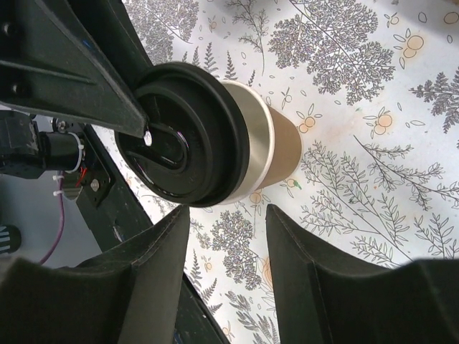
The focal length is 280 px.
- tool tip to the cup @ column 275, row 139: 2.3 inches
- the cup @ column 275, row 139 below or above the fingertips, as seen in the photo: above
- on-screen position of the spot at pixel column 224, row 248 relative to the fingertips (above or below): below
